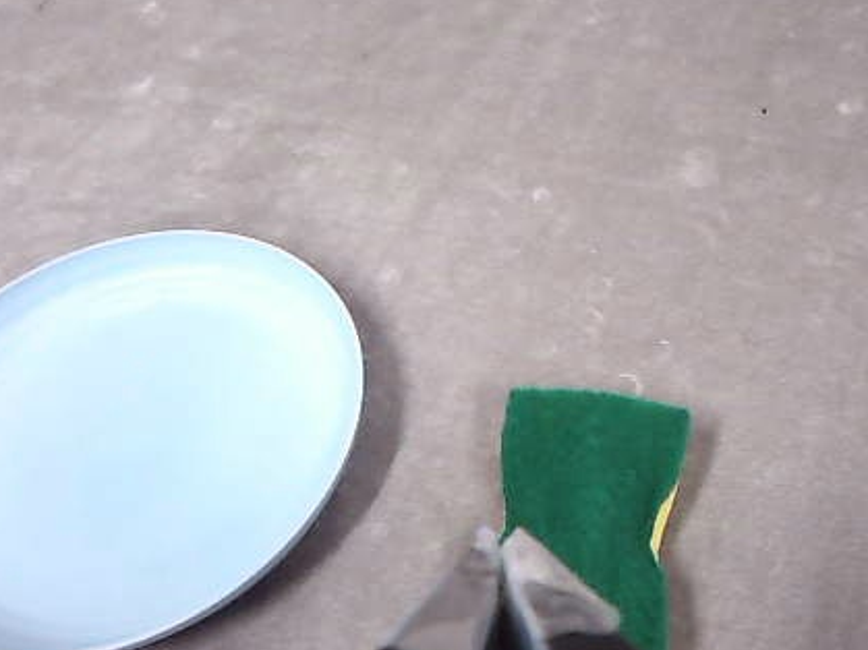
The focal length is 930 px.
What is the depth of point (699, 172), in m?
0.45
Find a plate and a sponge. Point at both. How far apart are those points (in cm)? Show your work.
Plate: pixel (121, 437), depth ≈ 38.3 cm
Sponge: pixel (591, 458), depth ≈ 32.1 cm
Gap in the image plane ≈ 18.7 cm
Depth gap = 38.3 - 32.1 = 6.2 cm
Distance = sqrt(gap in the image plane^2 + depth gap^2) = sqrt(18.7^2 + 6.2^2) = 19.7 cm
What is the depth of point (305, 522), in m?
0.33
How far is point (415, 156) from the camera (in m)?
0.47
